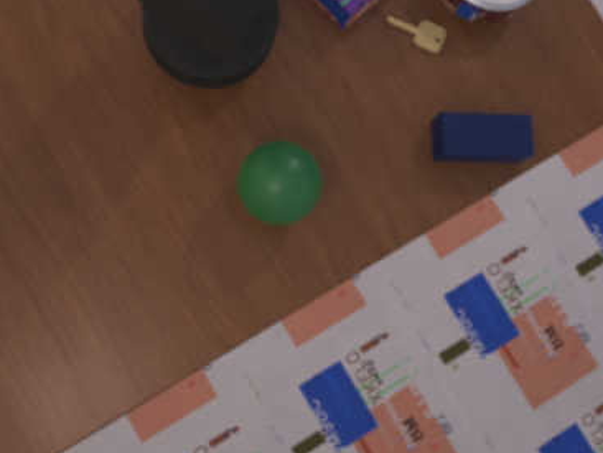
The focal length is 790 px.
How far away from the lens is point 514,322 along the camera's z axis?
1.616m

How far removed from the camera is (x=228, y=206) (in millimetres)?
621

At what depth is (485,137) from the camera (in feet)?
2.091

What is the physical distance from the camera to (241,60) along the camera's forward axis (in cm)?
60.3

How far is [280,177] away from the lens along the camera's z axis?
1.857 feet

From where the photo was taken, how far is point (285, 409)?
151.5 centimetres

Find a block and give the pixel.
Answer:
[481, 137]

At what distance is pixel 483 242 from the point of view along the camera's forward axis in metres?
1.628

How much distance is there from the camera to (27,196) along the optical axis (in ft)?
1.953

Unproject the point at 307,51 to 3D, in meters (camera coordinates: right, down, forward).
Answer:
(0.004, -0.144, 0.650)
